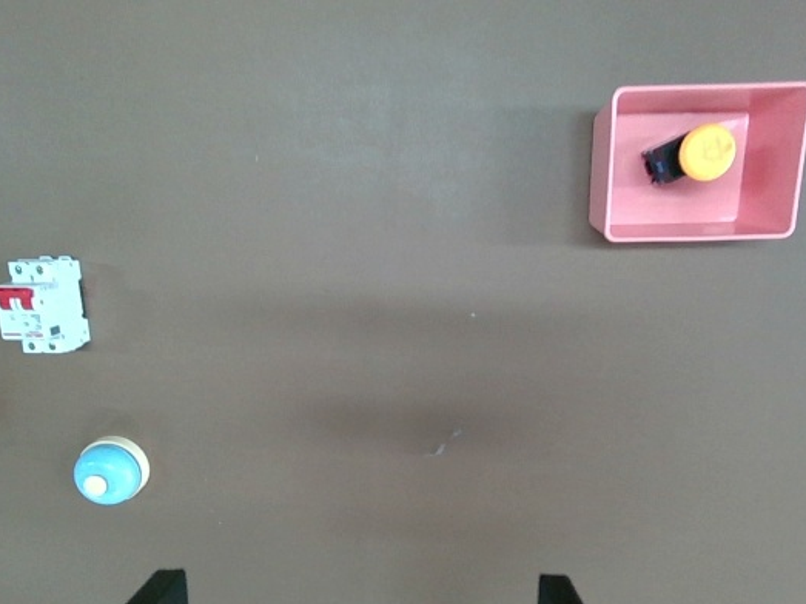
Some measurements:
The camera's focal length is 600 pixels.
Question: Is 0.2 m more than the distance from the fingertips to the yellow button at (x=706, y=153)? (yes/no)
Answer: no

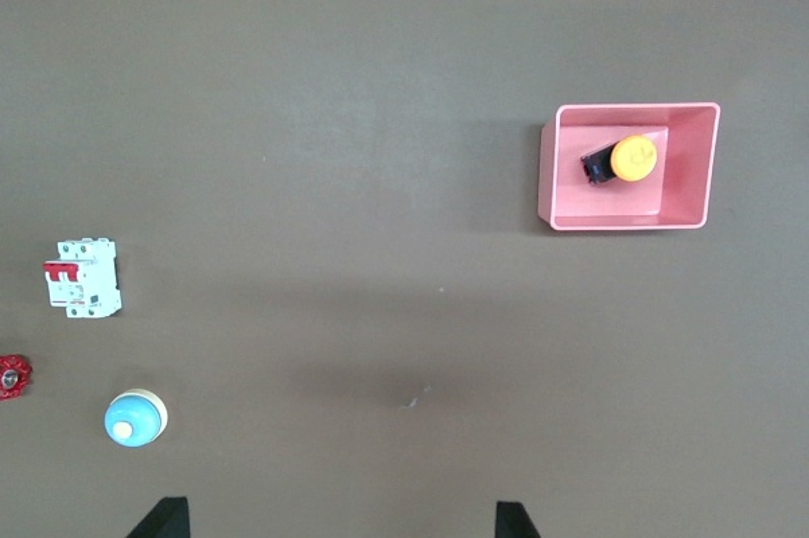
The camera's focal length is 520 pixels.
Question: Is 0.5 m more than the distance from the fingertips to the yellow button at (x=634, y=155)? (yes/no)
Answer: yes

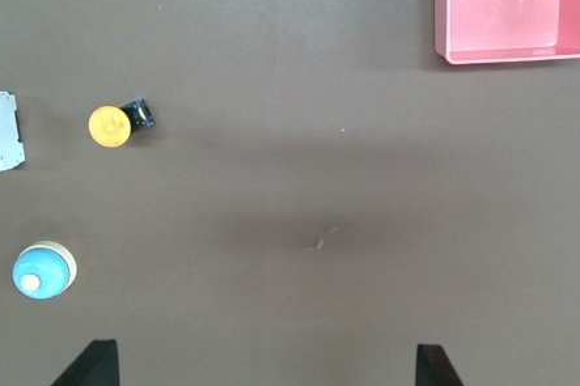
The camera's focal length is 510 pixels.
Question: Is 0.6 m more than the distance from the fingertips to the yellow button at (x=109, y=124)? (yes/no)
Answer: yes

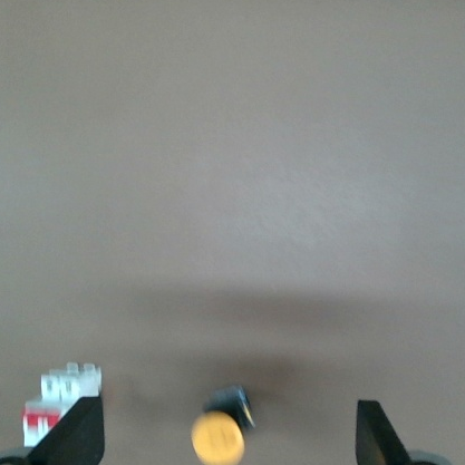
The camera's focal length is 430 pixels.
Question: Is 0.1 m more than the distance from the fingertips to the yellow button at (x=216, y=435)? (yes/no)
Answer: no

